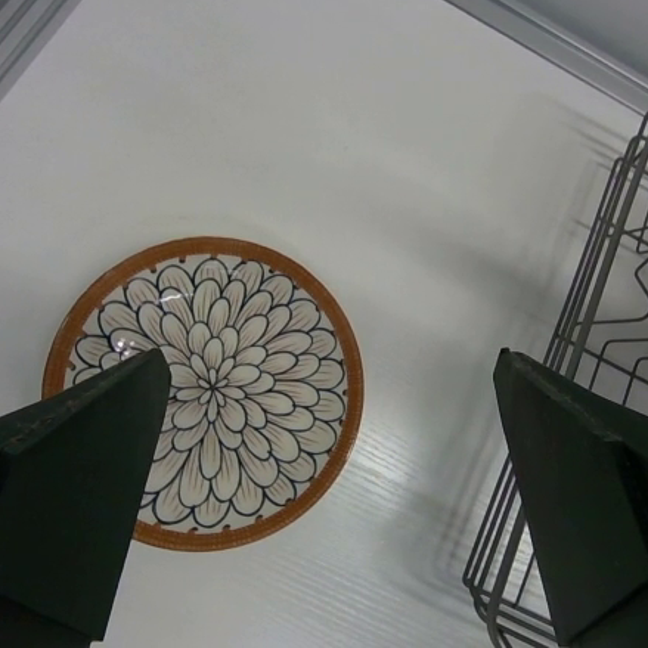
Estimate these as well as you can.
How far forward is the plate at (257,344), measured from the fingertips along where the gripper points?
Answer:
roughly 0.160 meters
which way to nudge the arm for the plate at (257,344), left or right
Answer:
left
